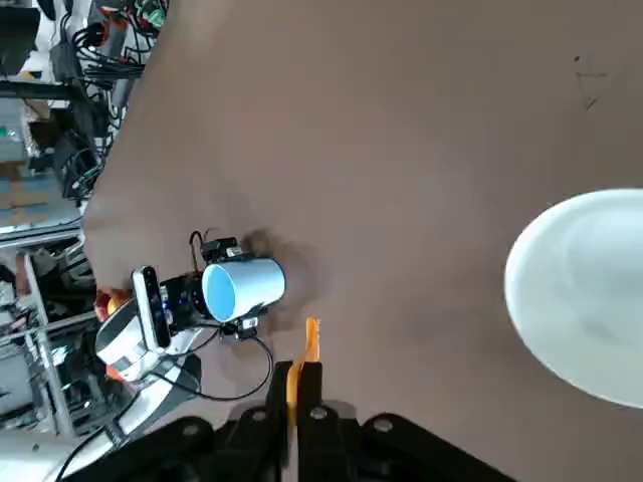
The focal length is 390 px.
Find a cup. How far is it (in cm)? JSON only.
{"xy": [237, 286], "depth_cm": 44.8}
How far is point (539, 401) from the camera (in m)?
0.296
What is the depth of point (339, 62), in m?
0.372
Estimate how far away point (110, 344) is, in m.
0.590
